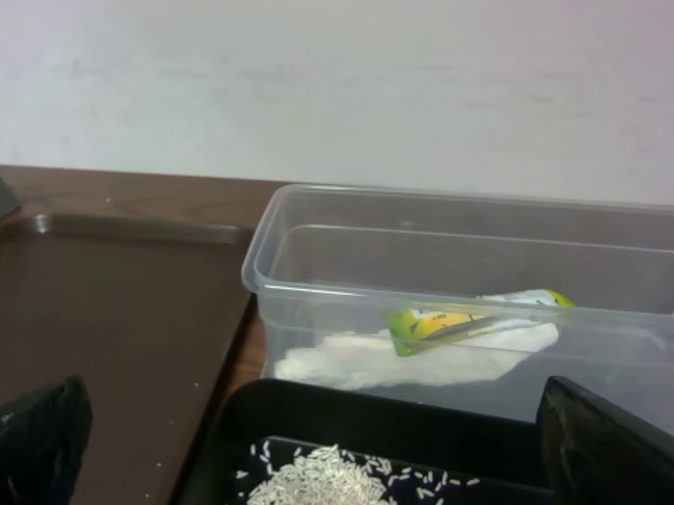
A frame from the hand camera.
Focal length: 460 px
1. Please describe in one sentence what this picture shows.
The picture shows a clear plastic container holding a crumpled white cloth or paper and a green and yellow packet, with a black tray of what appear to be white rice grains in front of it and a dark brown tray to the left, all before a pale wall.
2. Does the white napkin at x=426, y=357 fall at a range of less than 13 centimeters from the camera?
No.
3. Please verify whether the lens is less than 18 centimeters from pixel x=327, y=215.
No.
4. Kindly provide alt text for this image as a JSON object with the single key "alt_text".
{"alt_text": "A clear plastic bin containing a white crumpled item and a colourful packet, beside a brown tray and behind a black tray with white grains."}
5. Camera-to-pixel x=388, y=69 range?
53.9 centimeters or so.
